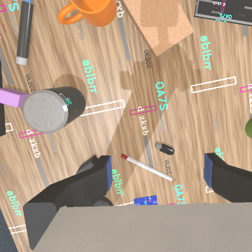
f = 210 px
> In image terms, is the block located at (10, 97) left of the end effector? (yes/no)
yes
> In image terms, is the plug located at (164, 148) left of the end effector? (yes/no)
no
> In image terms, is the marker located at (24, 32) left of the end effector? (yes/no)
yes
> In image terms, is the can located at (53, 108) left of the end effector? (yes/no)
yes
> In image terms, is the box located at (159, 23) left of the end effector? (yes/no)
no
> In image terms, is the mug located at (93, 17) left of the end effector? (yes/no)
yes
